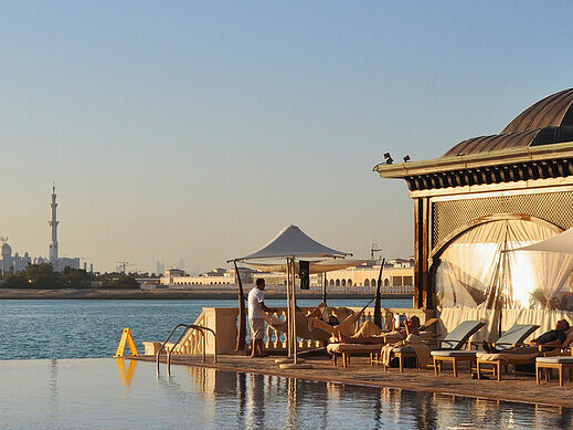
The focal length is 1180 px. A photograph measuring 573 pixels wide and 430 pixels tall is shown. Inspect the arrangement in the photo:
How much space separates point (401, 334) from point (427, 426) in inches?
351

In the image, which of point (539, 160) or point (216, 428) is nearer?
point (216, 428)

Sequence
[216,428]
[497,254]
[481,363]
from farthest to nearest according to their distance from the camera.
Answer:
[497,254], [481,363], [216,428]

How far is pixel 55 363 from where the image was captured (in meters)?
25.0

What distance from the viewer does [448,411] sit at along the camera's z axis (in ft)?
49.8

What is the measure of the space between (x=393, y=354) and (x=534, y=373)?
2598 mm

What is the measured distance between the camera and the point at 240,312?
1028 inches

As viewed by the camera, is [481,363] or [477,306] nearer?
[481,363]

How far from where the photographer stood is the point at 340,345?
22876 mm

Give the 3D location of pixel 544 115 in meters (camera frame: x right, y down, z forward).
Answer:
(5.53, -2.12, 25.69)

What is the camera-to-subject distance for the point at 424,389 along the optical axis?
17.8 metres

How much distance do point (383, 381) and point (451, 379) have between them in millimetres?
1204

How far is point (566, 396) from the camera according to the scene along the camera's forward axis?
658 inches

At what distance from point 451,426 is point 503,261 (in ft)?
34.6

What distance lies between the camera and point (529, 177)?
2294 cm

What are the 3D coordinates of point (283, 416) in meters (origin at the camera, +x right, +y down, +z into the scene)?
(-0.04, 2.50, 14.62)

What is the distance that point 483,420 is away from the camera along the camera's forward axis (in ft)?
46.4

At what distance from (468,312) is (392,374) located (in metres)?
4.09

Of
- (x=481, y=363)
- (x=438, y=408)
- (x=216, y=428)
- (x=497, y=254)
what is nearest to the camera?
(x=216, y=428)

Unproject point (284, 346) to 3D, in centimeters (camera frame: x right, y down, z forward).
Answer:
(-5, 305, 2733)

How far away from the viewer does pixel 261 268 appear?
25552mm

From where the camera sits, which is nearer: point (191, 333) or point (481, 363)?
point (481, 363)

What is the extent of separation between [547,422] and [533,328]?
686 cm
